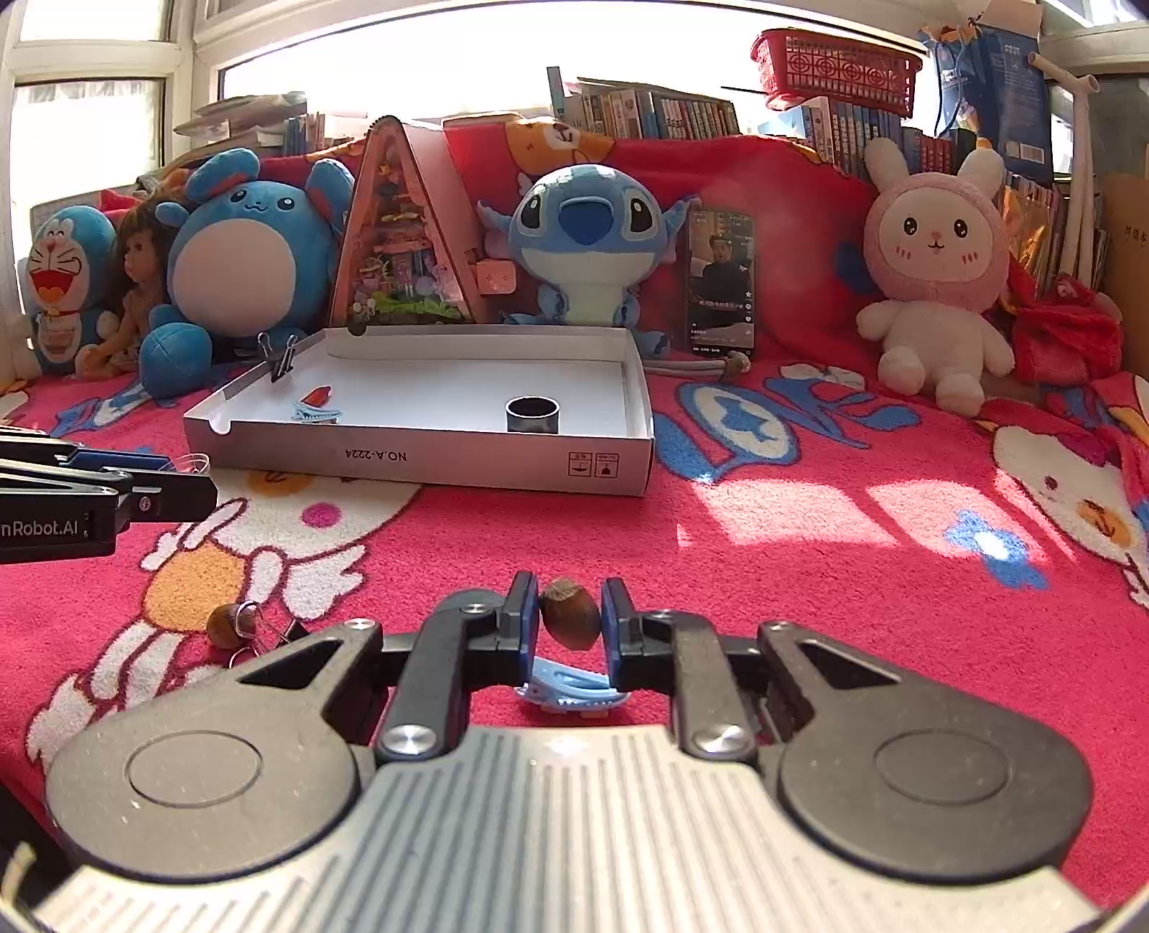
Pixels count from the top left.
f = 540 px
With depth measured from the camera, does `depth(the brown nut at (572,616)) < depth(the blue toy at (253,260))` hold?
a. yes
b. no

a.

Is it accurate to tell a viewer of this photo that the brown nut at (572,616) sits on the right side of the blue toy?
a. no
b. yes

b.

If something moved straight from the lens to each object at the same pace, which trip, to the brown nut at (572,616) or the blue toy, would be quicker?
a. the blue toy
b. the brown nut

b.

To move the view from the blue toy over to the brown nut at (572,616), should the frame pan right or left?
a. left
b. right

b.

